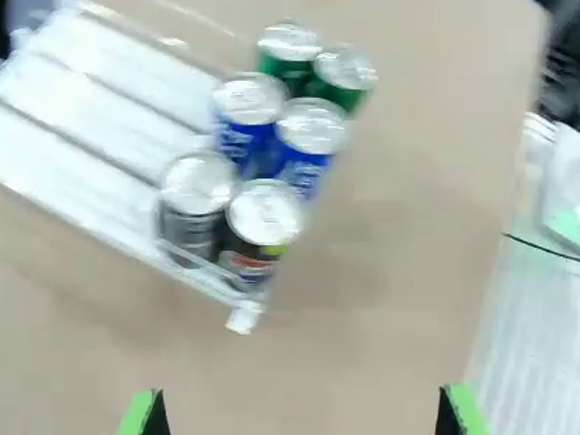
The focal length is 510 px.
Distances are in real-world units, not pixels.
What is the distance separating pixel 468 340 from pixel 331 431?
173 mm

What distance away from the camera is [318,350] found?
0.45m

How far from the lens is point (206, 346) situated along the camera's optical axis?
429 mm

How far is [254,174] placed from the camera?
428mm

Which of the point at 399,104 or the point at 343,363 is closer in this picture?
the point at 343,363

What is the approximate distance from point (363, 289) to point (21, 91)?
1.360 feet

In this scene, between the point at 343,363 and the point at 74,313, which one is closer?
the point at 74,313

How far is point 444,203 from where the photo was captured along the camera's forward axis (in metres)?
0.55

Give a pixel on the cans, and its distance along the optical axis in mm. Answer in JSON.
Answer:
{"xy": [265, 128], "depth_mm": 372}

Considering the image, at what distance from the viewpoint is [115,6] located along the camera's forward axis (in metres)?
0.57

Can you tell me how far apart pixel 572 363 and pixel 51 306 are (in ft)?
2.26

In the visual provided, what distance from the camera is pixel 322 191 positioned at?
1.713 feet

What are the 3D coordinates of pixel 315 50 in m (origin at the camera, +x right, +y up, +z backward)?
(0.021, 0.140, -0.411)

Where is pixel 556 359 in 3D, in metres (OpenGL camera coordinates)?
(0.388, -0.204, -0.654)

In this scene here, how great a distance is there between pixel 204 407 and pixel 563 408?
525 millimetres

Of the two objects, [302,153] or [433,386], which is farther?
[433,386]

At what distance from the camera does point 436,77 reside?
0.64 m

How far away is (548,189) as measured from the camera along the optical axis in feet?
2.57
